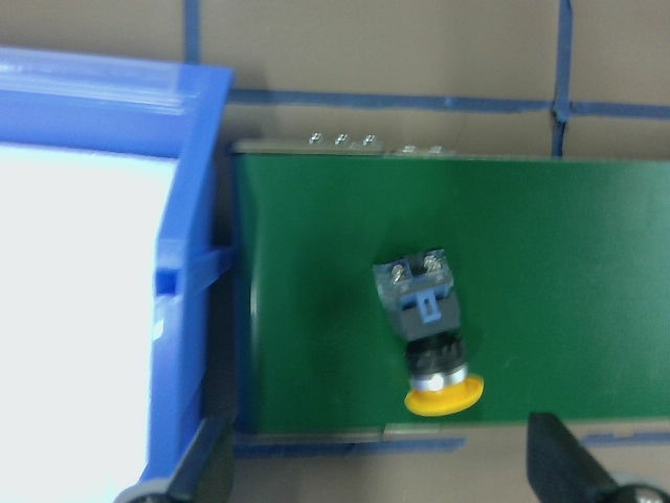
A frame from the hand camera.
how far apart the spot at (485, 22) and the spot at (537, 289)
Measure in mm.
approx. 200 millimetres
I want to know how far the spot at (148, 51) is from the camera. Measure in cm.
approx. 33.0 centimetres
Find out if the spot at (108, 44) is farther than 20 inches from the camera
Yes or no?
no
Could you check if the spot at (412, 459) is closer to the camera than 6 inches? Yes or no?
no
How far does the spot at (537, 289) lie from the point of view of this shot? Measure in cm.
approx. 29.9 centimetres
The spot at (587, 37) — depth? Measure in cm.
approx. 36.2 centimetres
